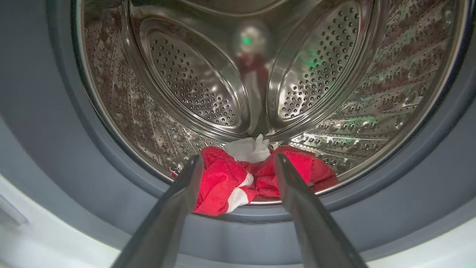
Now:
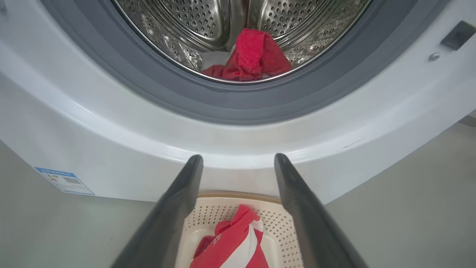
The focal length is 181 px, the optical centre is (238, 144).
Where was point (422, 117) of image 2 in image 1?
out of view
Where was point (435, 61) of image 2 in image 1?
out of view
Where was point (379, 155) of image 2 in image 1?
out of view
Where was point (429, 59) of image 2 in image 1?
out of view
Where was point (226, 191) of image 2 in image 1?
out of view
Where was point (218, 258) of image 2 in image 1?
out of view
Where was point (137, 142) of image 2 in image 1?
out of view
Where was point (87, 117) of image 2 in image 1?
out of view
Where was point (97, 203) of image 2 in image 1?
out of view
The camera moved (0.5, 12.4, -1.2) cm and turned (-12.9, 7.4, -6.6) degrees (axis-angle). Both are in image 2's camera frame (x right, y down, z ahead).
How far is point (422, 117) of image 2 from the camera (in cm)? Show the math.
Same point in image 1: out of view, so can't triangulate
Estimated depth: about 20.8 cm
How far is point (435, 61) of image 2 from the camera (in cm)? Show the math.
Same point in image 1: out of view, so can't triangulate
Estimated depth: about 17.3 cm
